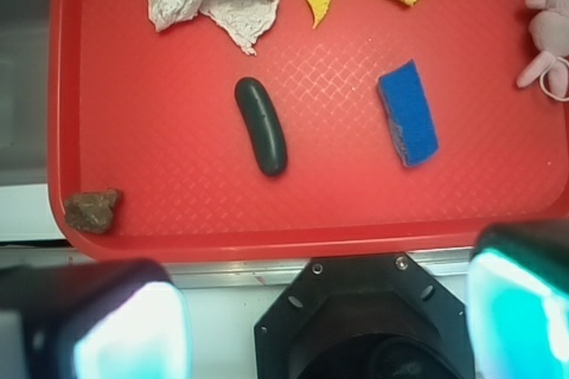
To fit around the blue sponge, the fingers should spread 0.03 m.
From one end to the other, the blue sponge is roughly 0.07 m.
